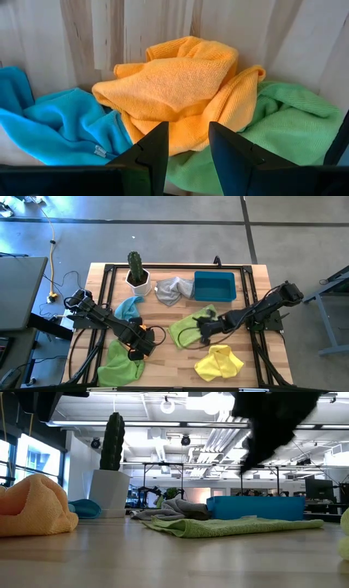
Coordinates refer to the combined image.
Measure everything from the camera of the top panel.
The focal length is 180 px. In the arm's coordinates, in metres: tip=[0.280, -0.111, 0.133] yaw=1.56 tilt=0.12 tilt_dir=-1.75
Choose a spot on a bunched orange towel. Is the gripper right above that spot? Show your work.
Bunched orange towel: pixel (174, 92)
Going straight down, the gripper lands at: (195, 90)
Error right in the image ≈ -0.023 m
Error up in the image ≈ -0.004 m
Image right, in the arm's axes = (cos(yaw), sin(yaw)) = (cos(1.56), sin(1.56)) = (0.011, 1.000)
Image up, in the arm's axes = (-sin(yaw), cos(yaw)) = (-1.000, 0.011)
Move = error right * image right + error up * image up = -0.023 * (0.011, 1.000) + (-0.004) * (-1.000, 0.011) = (0.004, -0.023) m
Goal = tip + move = (0.280, -0.111) + (0.004, -0.023) = (0.284, -0.134) m
Distance to move = sqrt(0.004^2 + (-0.023)^2) = 0.023 m
Lined up (within 0.02 m)? 0.023 >= 0.02, so no
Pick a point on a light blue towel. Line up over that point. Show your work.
Light blue towel: pixel (60, 122)
Going straight down, the gripper lands at: (195, 90)
Error right in the image ≈ -0.199 m
Error up in the image ≈ -0.063 m
Image right, in the arm's axes = (cos(yaw), sin(yaw)) = (cos(1.56), sin(1.56)) = (0.011, 1.000)
Image up, in the arm's axes = (-sin(yaw), cos(yaw)) = (-1.000, 0.011)
Move = error right * image right + error up * image up = -0.199 * (0.011, 1.000) + (-0.063) * (-1.000, 0.011) = (0.061, -0.200) m
Goal = tip + move = (0.280, -0.111) + (0.061, -0.200) = (0.341, -0.311) m
Distance to move = sqrt(0.061^2 + (-0.200)^2) = 0.209 m
Lined up before the move (within 0.02 m)? 0.209 >= 0.02, so no
